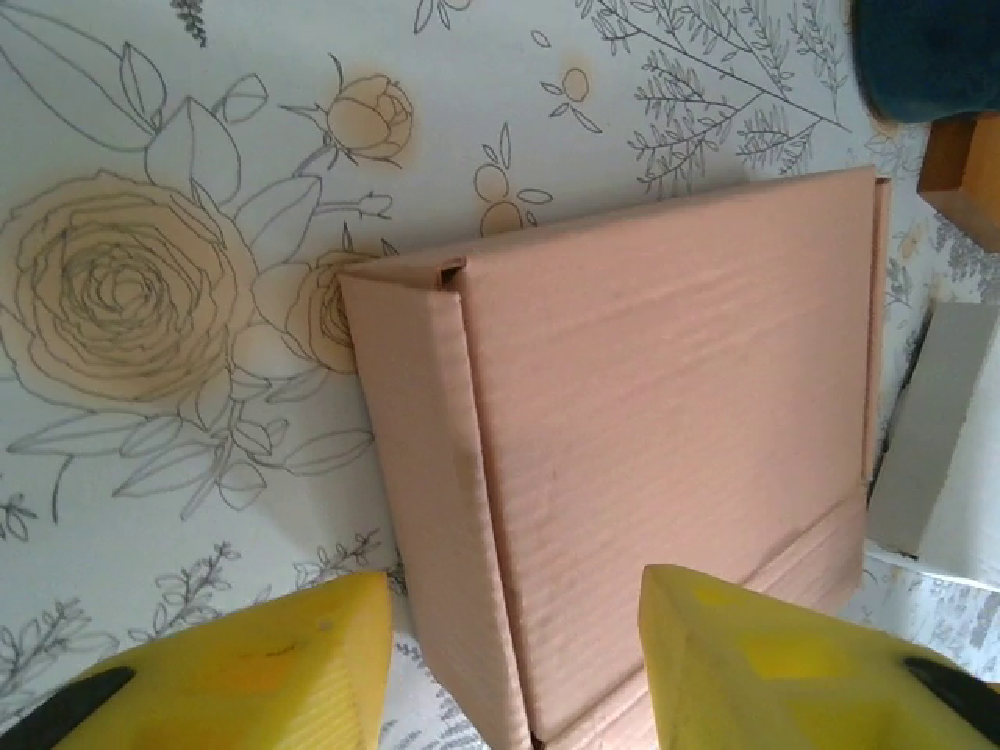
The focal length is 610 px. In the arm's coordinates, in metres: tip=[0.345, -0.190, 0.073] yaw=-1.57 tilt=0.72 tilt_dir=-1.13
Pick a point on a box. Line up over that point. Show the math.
Box: at (619, 391)
Going straight down, the gripper lands at: (440, 548)
Gap right in the image ~ 0.035 m
Gap up in the image ~ 0.026 m
Image right, in the arm's axes = (cos(yaw), sin(yaw)) = (cos(-1.57), sin(-1.57)) = (0.001, -1.000)
Image up, in the arm's axes = (-sin(yaw), cos(yaw)) = (1.000, 0.001)
Move = gap right * image right + gap up * image up = 0.035 * (0.001, -1.000) + 0.026 * (1.000, 0.001) = (0.026, -0.035) m
Goal = tip + move = (0.345, -0.190) + (0.026, -0.035) = (0.371, -0.225) m
Length of the move = sqrt(0.026**2 + (-0.035)**2) = 0.044 m
Lined up to begin with (within 0.02 m)? 0.044 >= 0.02, so no
